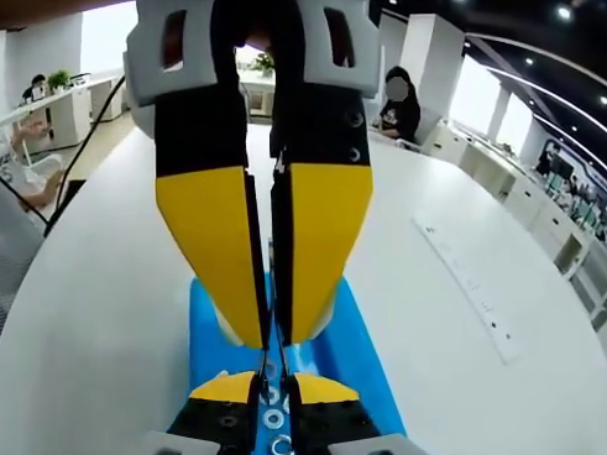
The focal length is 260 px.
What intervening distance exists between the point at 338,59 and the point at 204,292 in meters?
0.165

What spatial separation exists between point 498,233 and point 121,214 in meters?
0.782

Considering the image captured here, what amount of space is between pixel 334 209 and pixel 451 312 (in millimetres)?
301

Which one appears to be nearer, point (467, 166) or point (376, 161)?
point (376, 161)

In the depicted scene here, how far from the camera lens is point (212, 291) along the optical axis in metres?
0.060

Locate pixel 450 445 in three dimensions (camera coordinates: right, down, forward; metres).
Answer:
(0.140, 0.185, 0.143)

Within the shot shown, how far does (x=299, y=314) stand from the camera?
0.066m

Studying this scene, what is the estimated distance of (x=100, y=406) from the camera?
113 millimetres

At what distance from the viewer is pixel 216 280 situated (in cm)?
5.9

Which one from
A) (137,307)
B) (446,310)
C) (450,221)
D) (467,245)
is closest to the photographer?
(137,307)

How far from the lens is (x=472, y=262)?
0.383 meters

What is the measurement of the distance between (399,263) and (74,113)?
3.505 metres

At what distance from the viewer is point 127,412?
0.120m

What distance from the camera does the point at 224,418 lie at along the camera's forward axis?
6.1cm

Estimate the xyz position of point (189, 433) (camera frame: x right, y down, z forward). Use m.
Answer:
(-0.031, 0.058, 0.051)

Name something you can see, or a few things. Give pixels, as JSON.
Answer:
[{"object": "thin tweezers", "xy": [271, 256]}]

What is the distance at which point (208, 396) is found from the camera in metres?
0.071

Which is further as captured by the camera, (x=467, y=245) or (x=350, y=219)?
(x=467, y=245)
